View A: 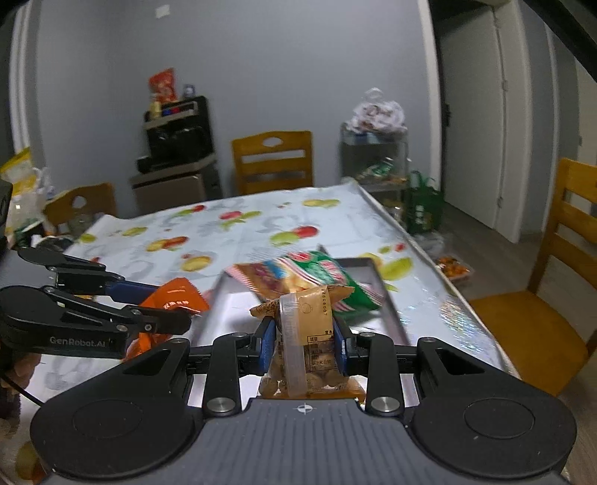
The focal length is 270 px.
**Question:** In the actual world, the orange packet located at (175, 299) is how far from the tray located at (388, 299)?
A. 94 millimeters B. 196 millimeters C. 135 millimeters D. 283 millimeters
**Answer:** B. 196 millimeters

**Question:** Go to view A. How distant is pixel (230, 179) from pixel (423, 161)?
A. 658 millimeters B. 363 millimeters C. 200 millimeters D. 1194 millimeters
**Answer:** D. 1194 millimeters

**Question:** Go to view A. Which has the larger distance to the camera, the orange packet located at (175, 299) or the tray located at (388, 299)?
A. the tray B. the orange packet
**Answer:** A. the tray

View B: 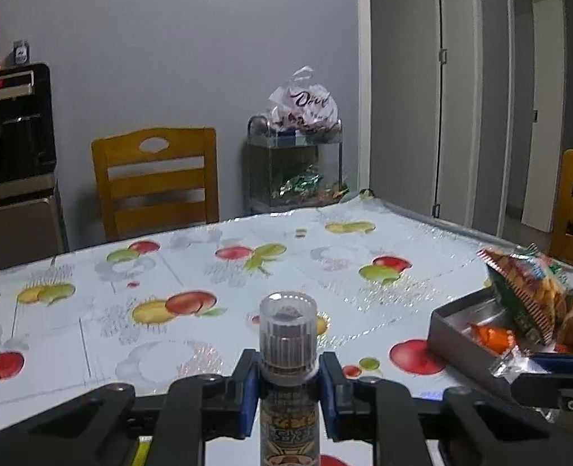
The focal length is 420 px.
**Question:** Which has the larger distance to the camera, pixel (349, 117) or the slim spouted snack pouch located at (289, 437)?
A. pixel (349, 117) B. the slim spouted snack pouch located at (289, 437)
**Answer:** A. pixel (349, 117)

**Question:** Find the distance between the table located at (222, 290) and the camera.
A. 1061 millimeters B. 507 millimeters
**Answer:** B. 507 millimeters

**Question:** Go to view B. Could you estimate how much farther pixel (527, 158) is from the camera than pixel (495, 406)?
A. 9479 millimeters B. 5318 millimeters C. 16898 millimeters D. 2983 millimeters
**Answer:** D. 2983 millimeters

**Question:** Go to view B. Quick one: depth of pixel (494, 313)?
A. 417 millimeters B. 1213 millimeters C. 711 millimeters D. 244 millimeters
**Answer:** A. 417 millimeters

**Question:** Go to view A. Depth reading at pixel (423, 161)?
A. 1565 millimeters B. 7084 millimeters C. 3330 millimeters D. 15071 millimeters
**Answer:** A. 1565 millimeters

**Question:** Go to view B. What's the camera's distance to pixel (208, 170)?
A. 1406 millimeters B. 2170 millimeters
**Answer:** A. 1406 millimeters

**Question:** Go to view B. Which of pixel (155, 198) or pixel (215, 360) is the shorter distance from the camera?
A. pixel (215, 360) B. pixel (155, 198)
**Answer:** A. pixel (215, 360)

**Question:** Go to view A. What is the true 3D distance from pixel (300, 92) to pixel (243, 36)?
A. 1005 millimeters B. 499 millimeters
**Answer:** B. 499 millimeters

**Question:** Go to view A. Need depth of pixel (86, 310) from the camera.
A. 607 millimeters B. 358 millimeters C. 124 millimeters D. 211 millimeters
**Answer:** C. 124 millimeters

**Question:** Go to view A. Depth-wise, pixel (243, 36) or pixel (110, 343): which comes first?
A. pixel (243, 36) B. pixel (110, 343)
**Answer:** B. pixel (110, 343)

